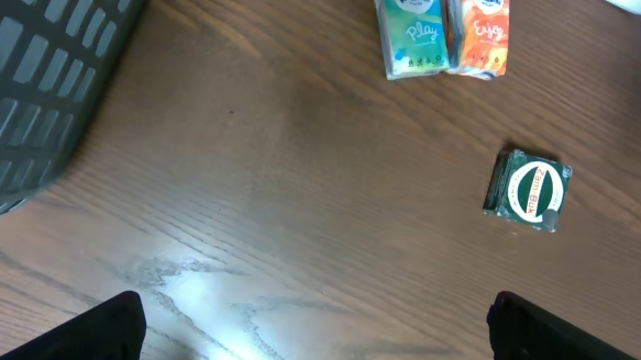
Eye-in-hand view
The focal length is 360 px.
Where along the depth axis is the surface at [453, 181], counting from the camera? About 343 mm
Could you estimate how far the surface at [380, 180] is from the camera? About 334 mm
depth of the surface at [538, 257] About 356 mm
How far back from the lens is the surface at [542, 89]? About 354 mm
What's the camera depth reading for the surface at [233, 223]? About 316 mm
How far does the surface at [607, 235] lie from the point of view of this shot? About 366 mm
